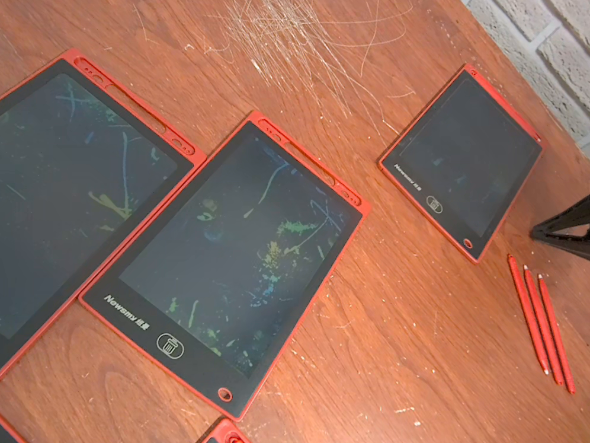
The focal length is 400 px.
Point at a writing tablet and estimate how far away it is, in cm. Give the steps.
Pixel: (462, 157)
Opposite edges: (418, 114), (512, 201)
Size in the image = sqrt((512 - 418)**2 + (201 - 114)**2) = 128 px
True size ~ 14.2 cm
Distance = focal length * true size / size in the image = 400 * 14.2 / 128 = 44.4 cm
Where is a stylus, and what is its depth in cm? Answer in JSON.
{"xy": [521, 290], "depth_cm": 41.8}
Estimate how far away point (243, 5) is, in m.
0.425
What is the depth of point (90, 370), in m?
0.274
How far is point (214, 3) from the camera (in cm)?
41.3
